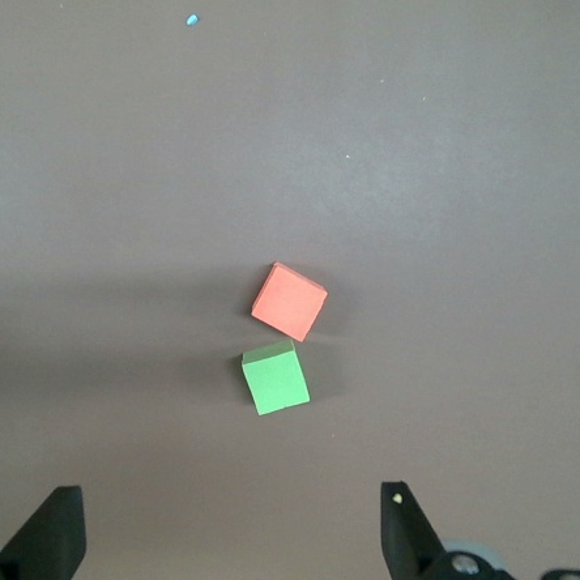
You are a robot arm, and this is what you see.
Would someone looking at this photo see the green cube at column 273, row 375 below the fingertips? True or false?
false
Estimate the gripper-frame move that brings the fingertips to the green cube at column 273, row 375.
right 0.8 in; down 2.3 in; forward 14.7 in
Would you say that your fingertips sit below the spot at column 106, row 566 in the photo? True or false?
false
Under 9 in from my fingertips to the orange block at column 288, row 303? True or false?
false
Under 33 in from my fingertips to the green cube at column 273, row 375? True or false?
true
